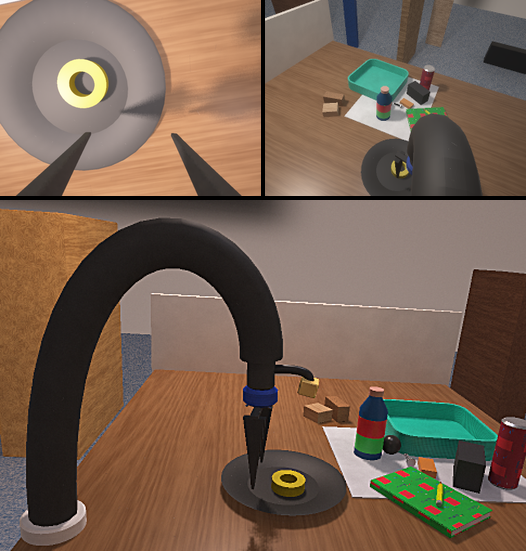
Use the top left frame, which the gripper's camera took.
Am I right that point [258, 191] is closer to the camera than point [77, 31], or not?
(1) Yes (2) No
(2)
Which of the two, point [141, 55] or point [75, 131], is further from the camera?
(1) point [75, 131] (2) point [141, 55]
(1)
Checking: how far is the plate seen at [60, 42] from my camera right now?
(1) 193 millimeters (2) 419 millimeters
(1)
